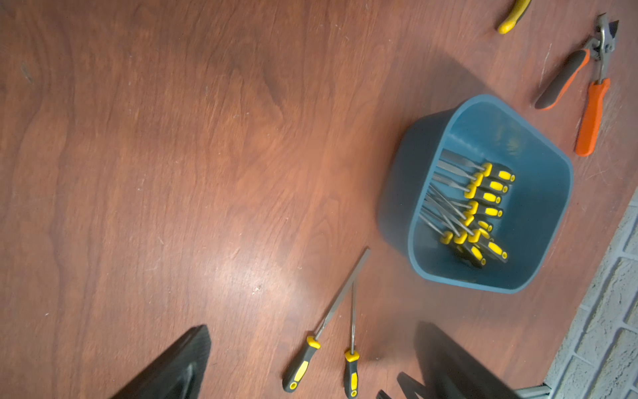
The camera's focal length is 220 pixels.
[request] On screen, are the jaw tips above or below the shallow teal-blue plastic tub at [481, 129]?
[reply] below
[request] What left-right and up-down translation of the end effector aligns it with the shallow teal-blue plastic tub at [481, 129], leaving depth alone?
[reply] right: 18.9 cm; up: 4.6 cm
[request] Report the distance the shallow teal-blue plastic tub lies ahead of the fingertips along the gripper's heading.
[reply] roughly 19.9 cm
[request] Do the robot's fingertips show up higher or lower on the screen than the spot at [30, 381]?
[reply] higher
